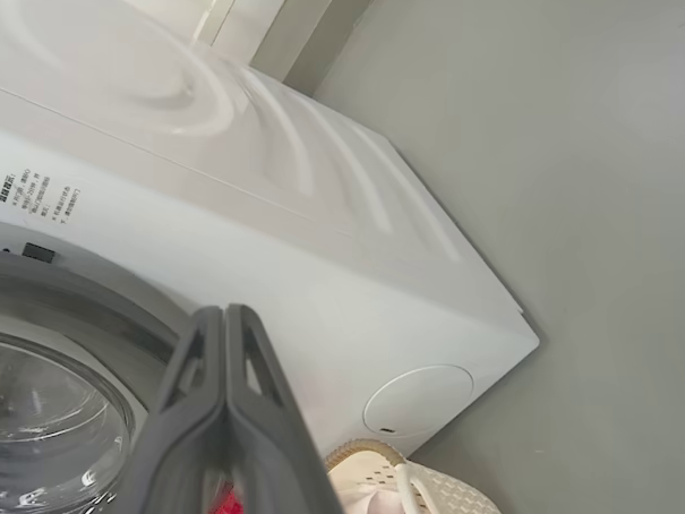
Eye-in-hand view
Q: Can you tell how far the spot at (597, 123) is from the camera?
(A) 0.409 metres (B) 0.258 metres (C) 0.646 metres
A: (C)
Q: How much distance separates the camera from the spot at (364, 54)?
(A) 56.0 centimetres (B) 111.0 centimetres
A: (B)
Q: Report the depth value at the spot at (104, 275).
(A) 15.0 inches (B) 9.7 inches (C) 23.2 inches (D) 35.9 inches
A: (A)
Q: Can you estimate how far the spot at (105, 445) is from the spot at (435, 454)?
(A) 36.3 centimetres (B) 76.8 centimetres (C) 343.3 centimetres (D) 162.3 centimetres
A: (A)
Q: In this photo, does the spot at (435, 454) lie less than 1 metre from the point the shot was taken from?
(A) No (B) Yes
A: (B)
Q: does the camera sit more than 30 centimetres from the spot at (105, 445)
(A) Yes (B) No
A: (A)
